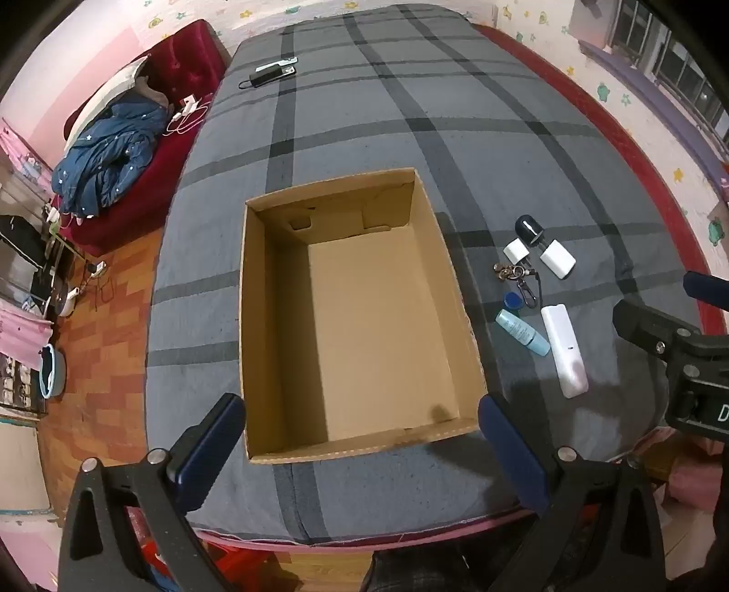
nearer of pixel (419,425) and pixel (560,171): pixel (419,425)
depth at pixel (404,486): 11 inches
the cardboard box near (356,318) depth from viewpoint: 14 inches
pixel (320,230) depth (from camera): 15 inches
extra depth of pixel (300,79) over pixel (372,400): 12 inches
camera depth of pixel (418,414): 13 inches
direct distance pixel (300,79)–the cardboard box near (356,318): 32 inches
